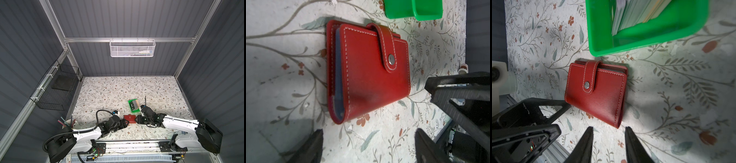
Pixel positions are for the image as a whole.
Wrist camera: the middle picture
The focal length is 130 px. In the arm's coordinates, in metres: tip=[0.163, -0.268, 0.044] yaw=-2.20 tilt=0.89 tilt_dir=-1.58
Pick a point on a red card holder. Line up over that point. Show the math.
Red card holder: pixel (367, 76)
Going straight down, the gripper lands at: (342, 123)
Offset right in the picture ≈ 0.009 m
Offset up in the picture ≈ 0.042 m
Picture right, in the arm's axes = (cos(yaw), sin(yaw)) = (cos(-2.20), sin(-2.20)) = (-0.589, -0.808)
Picture up, in the arm's axes = (-sin(yaw), cos(yaw)) = (0.808, -0.589)
Move = offset right × picture right + offset up × picture up = 0.009 × (-0.589, -0.808) + 0.042 × (0.808, -0.589) = (0.029, -0.032) m
Goal = tip + move = (0.163, -0.268) + (0.029, -0.032) = (0.192, -0.300) m
Length of the move = √(0.029² + (-0.032)²) = 0.043 m
Lined up before moving (within 0.02 m)? 0.043 ≥ 0.02, so no
